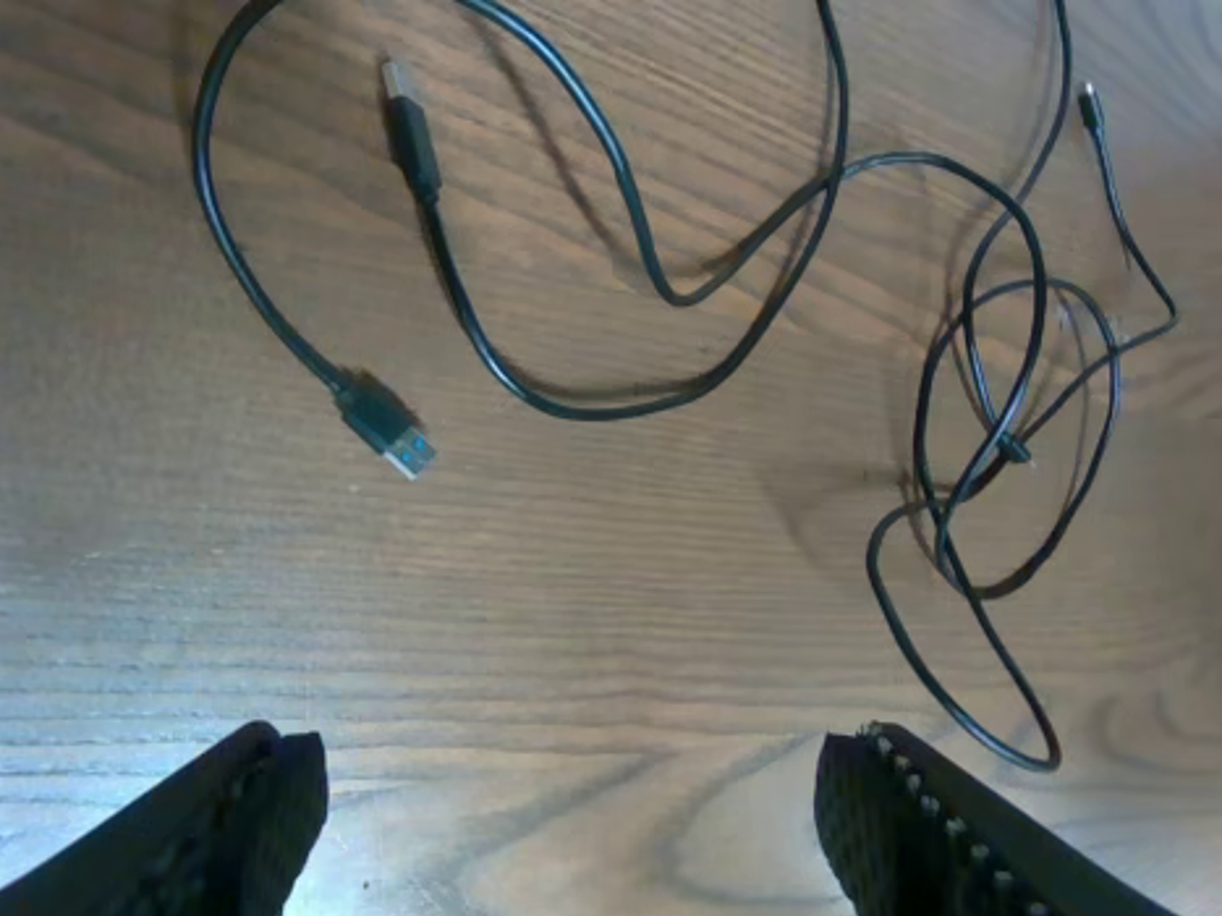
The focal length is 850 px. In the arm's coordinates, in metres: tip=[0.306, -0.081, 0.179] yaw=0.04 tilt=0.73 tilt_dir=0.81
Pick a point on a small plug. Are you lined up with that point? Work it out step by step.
Small plug: at (380, 420)
Going straight down, the gripper lands at: (230, 598)
Gap right in the image ≈ 0.041 m
Gap up in the image ≈ 0.055 m
Image right, in the arm's axes = (cos(yaw), sin(yaw)) = (cos(0.04), sin(0.04)) = (0.999, 0.040)
Image up, in the arm's axes = (-sin(yaw), cos(yaw)) = (-0.040, 0.999)
Move = gap right × image right + gap up × image up = 0.041 × (0.999, 0.040) + 0.055 × (-0.040, 0.999) = (0.039, 0.057) m
New position = tip + move = (0.306, -0.081) + (0.039, 0.057) = (0.345, -0.024) m
Distance to move = √(0.039² + 0.057²) = 0.069 m
Lined up (within 0.02 m)? 0.069 ≥ 0.02, so no
